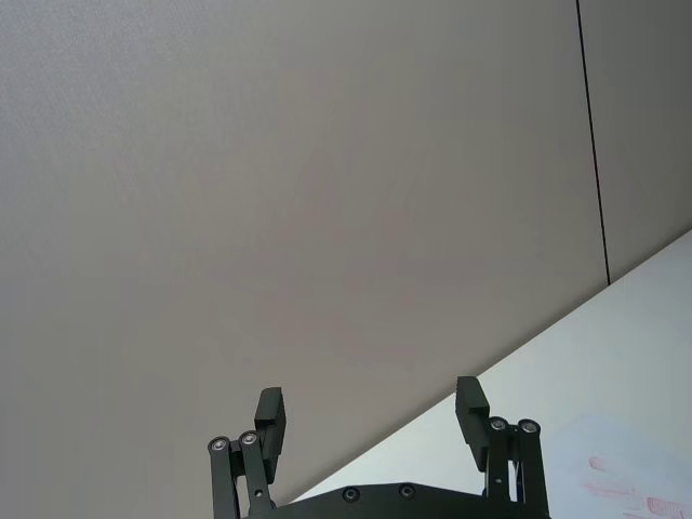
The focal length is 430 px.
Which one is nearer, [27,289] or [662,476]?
[27,289]

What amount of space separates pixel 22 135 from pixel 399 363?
0.334 metres

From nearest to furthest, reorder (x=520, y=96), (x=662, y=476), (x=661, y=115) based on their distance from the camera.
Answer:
1. (x=662, y=476)
2. (x=520, y=96)
3. (x=661, y=115)

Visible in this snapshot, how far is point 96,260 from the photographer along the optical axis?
10.67 inches

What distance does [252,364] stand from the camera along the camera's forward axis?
332mm

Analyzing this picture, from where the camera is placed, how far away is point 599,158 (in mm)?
516

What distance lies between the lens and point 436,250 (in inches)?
16.08

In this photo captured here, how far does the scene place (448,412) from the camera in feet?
1.333

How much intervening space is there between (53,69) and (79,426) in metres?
0.224

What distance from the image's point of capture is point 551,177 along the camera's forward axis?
1.568 feet

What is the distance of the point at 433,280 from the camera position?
16.18 inches

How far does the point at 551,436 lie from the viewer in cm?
34.5

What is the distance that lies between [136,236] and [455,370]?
32.7 cm

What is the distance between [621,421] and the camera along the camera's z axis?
341mm

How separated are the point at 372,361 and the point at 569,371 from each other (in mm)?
197

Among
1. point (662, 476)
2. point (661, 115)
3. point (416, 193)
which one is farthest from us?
point (661, 115)

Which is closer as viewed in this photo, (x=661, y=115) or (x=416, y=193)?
(x=416, y=193)

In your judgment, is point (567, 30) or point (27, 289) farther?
point (567, 30)

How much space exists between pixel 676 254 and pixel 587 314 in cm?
20.1

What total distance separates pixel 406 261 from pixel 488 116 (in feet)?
0.551

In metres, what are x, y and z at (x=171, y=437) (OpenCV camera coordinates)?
(-0.129, 0.135, 0.309)

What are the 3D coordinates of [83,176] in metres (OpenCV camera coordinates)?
(-0.163, -0.047, 0.262)

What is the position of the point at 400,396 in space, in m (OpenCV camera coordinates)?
(0.051, 0.138, 0.409)
